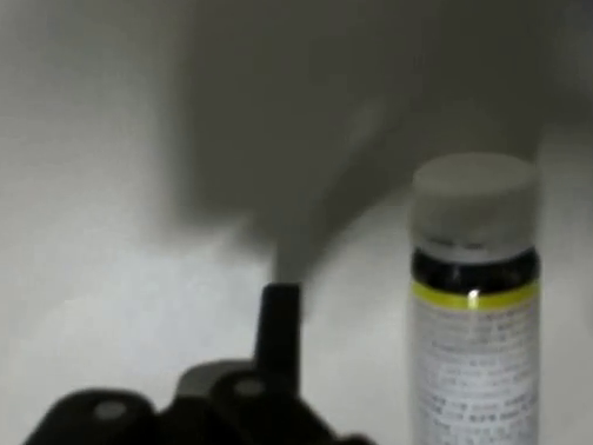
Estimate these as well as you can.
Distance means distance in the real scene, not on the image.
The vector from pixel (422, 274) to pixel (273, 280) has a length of 33 millimetres.
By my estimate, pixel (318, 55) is 158 millimetres from the camera.
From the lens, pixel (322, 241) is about 172 millimetres away.
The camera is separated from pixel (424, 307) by 160 millimetres.
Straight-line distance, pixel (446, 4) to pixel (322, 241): 51 millimetres.
